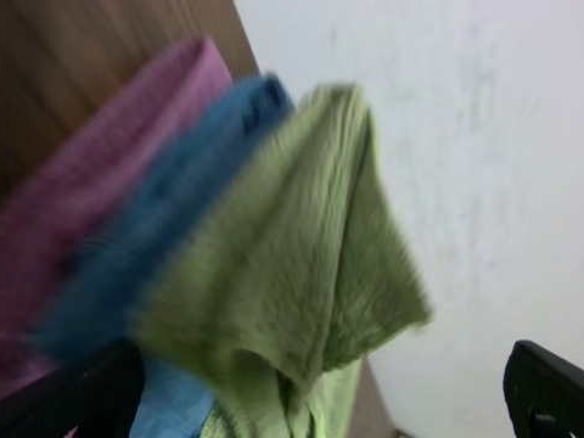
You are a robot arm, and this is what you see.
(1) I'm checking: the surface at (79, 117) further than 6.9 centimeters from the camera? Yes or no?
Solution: yes
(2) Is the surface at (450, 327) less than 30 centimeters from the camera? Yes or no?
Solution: no
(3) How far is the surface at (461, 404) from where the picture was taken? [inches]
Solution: It's 23.8 inches away.
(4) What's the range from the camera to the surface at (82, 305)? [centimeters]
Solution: Roughly 12.9 centimeters.
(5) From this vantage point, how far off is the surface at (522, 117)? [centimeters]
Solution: It's about 28.9 centimeters away.
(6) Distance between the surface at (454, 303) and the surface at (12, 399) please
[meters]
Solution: Around 0.453 meters.
